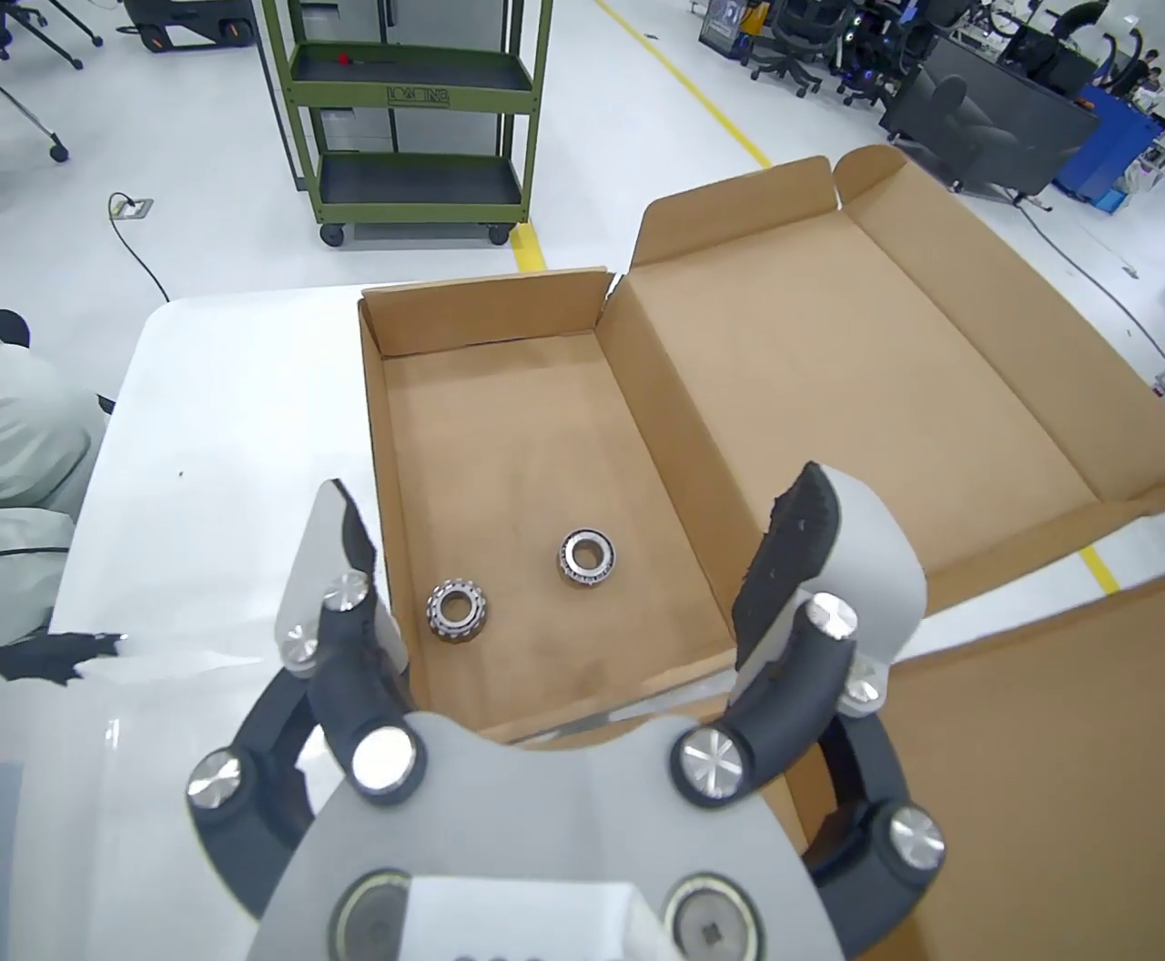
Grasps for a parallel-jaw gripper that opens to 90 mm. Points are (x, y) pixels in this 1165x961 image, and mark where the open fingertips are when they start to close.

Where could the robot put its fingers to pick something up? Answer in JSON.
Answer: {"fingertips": [[546, 544], [626, 576]]}

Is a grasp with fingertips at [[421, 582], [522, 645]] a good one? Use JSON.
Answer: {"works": false, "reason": "blocked"}

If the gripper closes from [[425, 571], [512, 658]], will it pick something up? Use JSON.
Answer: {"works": false, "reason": "blocked"}

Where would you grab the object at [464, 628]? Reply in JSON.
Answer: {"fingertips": [[451, 678], [472, 556]]}

